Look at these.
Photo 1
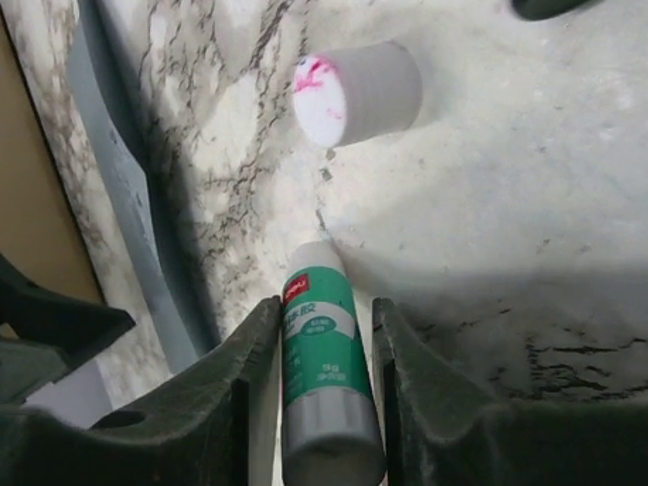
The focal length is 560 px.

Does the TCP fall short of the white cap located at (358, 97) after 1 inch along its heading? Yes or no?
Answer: no
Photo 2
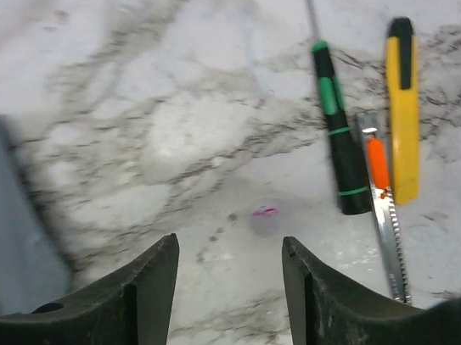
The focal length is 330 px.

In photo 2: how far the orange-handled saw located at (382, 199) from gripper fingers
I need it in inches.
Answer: 4
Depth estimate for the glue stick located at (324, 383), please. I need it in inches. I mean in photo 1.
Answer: 4
